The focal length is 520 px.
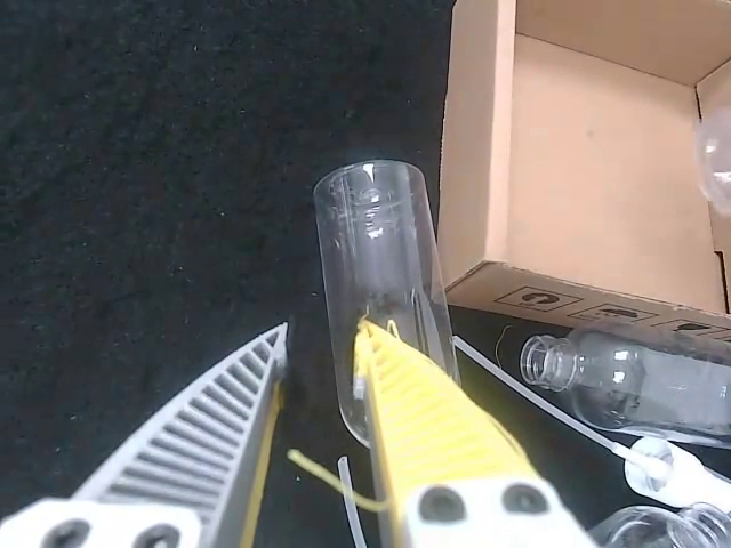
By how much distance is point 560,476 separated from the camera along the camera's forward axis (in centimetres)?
19.8

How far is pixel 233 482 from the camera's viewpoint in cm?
8.6

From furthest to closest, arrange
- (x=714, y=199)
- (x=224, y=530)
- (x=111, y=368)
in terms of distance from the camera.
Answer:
(x=714, y=199)
(x=111, y=368)
(x=224, y=530)

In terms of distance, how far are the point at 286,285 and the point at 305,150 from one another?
0.199 ft

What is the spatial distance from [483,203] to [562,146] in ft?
0.34

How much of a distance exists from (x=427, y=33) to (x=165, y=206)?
15.3 centimetres

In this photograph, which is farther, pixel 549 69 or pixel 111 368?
pixel 549 69

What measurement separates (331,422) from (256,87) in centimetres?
14.3

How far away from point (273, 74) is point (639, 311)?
17.4cm

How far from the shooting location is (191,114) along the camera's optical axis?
8.37 inches

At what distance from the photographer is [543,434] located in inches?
7.89

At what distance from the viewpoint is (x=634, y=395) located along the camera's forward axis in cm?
17.9

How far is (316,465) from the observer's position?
7.06 inches

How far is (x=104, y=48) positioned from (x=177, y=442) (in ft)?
0.61

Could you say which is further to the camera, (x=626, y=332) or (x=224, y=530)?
(x=626, y=332)

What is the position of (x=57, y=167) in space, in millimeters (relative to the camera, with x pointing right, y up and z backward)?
(-110, 37, -193)

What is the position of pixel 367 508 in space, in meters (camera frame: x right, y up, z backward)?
(0.005, -0.083, -0.179)

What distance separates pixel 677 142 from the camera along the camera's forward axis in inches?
10.61

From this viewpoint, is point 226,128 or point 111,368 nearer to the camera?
point 111,368

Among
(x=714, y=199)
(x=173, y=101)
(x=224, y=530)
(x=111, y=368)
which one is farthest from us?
(x=714, y=199)

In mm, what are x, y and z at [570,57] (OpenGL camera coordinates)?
(112, 108, -269)

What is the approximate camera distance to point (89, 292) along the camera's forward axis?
7.14 inches

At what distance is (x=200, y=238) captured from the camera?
196 millimetres
